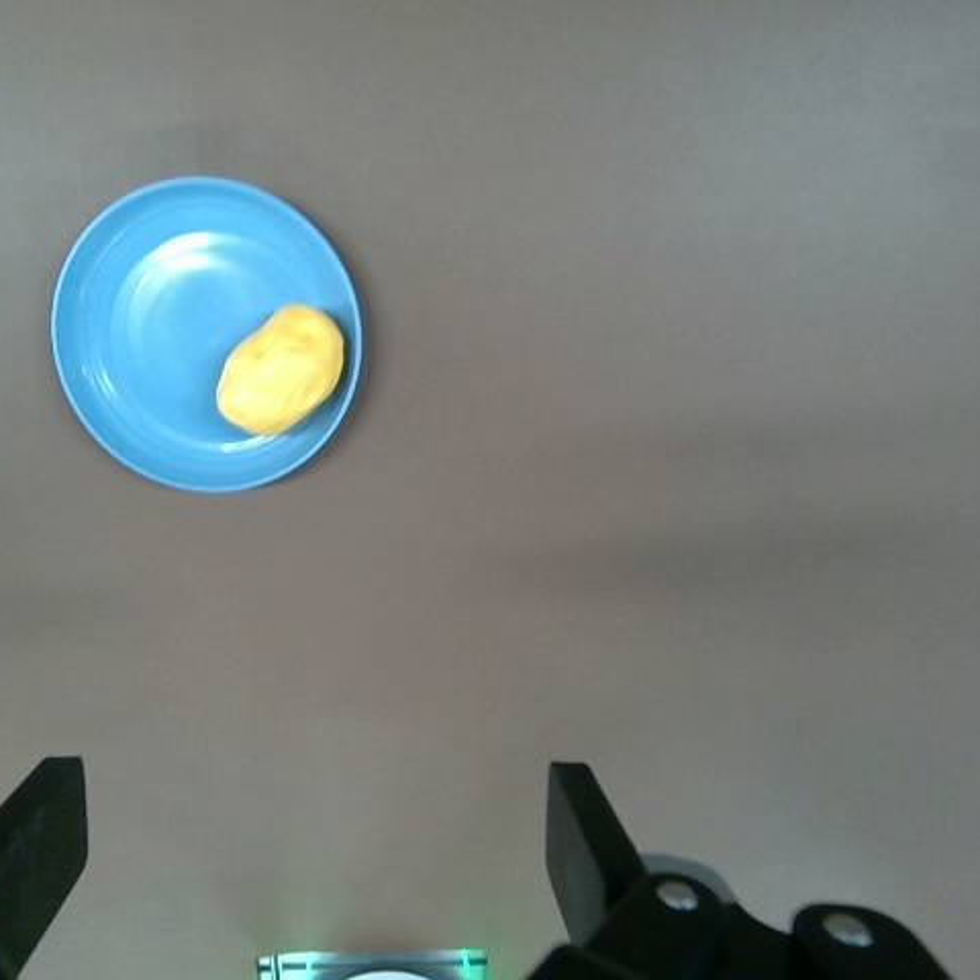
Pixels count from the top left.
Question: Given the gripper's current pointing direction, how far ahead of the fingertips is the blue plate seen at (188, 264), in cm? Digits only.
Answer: 37.1

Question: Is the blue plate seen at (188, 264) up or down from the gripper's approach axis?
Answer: up

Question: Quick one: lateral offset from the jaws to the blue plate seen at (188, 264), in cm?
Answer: 10.8 left

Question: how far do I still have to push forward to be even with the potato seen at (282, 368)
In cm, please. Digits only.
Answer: 33.3

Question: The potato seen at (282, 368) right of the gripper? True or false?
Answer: false

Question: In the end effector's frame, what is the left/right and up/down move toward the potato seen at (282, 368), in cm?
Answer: 4.3 left, 9.8 up

